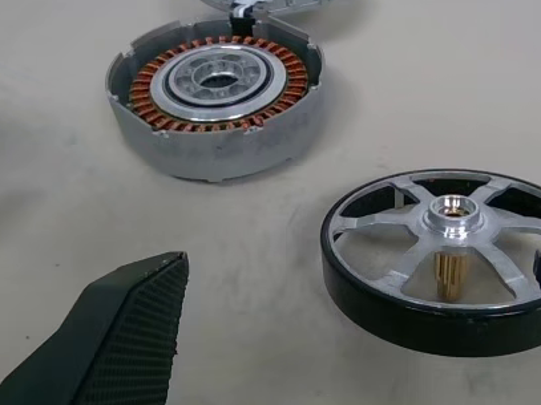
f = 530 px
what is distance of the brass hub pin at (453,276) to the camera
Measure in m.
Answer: 0.161 metres.
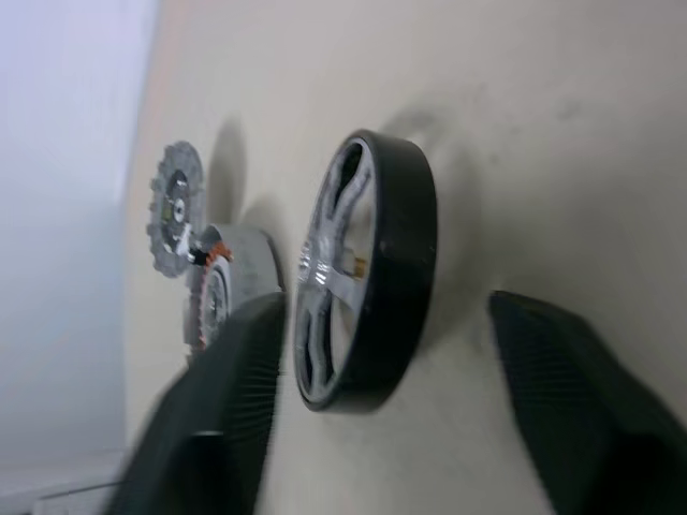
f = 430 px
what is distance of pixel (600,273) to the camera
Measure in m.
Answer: 0.088 metres.
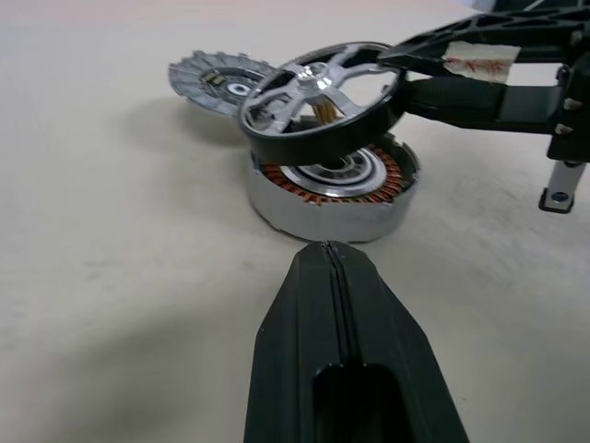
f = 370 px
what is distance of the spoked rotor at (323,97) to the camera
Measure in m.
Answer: 0.165 metres.
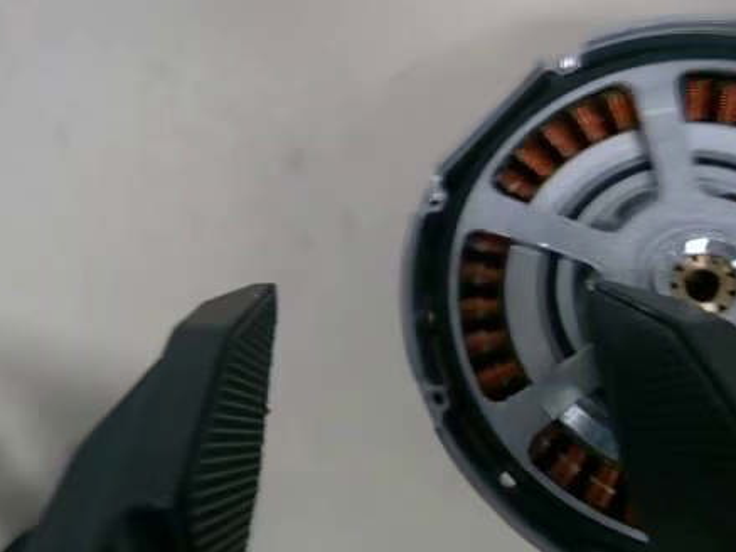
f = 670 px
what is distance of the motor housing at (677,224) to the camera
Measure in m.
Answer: 0.101 metres.
